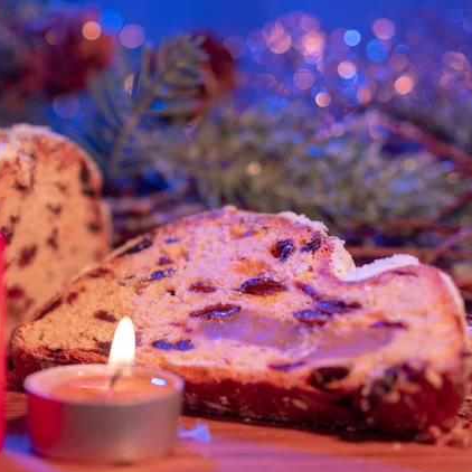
Q1. Looking at this photo, what's the depth of the pine branch at 143,106?
A1. 0.38 metres

